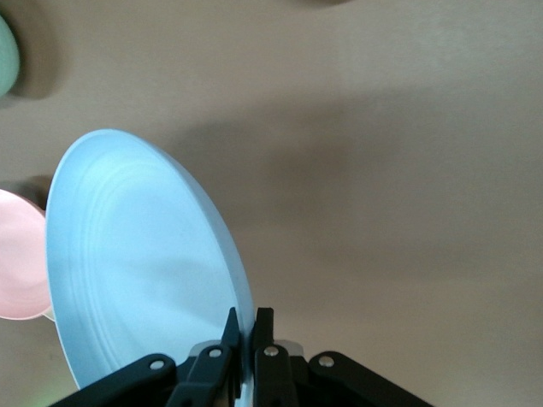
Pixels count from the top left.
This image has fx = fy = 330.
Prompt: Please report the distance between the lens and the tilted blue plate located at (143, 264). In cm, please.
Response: approximately 22 cm

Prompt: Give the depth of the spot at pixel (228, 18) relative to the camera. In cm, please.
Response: approximately 33 cm

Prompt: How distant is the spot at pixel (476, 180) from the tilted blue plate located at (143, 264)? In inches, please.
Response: approximately 12 in

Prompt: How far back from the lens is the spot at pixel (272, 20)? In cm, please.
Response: approximately 32 cm

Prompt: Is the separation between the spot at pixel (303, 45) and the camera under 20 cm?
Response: no

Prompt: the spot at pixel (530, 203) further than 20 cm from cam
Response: yes

